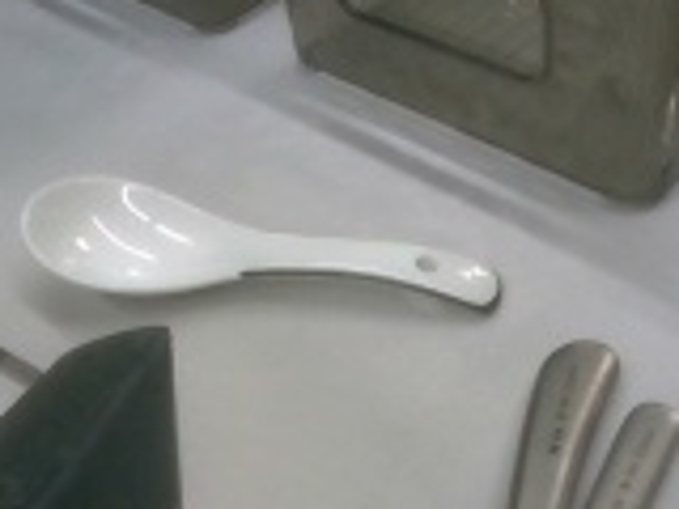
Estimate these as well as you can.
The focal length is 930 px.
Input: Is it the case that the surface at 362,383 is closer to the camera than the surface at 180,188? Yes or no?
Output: Yes
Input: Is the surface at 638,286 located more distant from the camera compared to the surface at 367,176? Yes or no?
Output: No
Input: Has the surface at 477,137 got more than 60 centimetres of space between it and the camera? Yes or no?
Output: No
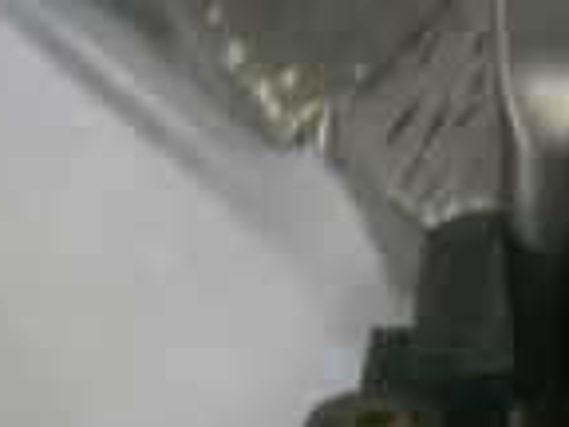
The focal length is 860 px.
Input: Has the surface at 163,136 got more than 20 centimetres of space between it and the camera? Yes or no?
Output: Yes
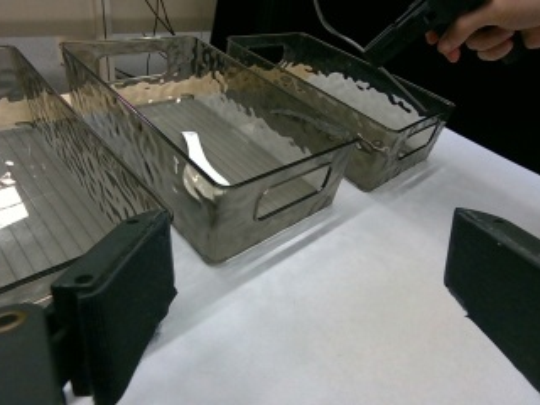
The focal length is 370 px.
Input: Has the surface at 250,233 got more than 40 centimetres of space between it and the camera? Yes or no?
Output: No
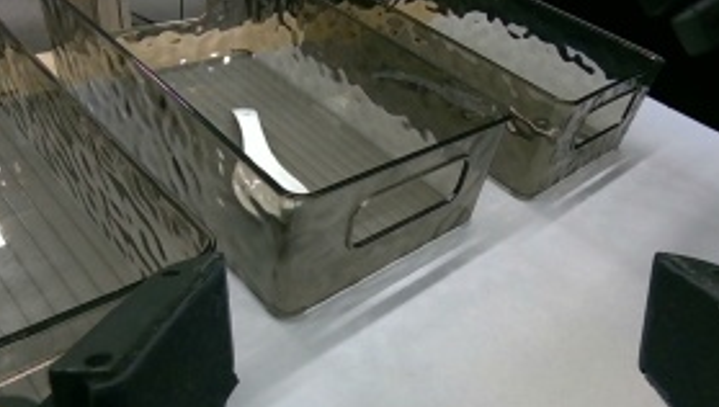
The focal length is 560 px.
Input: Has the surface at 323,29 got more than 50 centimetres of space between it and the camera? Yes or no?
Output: No
